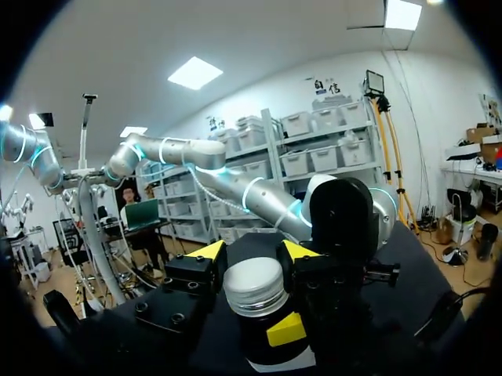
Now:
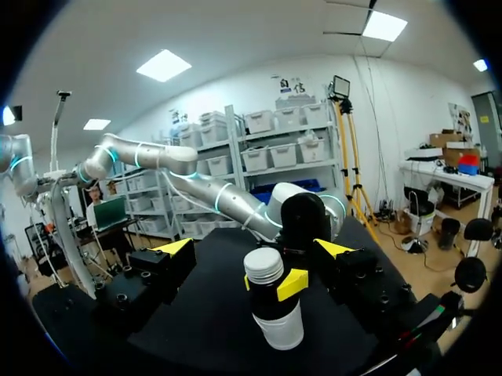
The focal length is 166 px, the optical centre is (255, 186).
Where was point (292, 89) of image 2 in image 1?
[327, 90]
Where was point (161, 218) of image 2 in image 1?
[198, 222]
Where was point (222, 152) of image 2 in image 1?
[260, 157]
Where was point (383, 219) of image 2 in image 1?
[425, 228]
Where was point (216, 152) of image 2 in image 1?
[254, 157]
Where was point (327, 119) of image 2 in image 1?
[366, 118]
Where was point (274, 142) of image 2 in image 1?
[314, 145]
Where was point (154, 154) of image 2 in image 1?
[179, 149]
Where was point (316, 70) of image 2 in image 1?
[348, 68]
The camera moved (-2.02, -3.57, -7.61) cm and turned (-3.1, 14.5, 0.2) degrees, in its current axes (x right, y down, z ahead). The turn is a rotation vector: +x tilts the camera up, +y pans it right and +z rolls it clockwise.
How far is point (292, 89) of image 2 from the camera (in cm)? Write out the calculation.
Match in image 1: (327, 90)
Lens distortion: too large to triangulate
Estimated depth ≈ 202.1 cm
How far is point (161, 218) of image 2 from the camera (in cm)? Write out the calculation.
Match in image 1: (198, 222)
Lens distortion: too large to triangulate
Estimated depth ≈ 244.6 cm
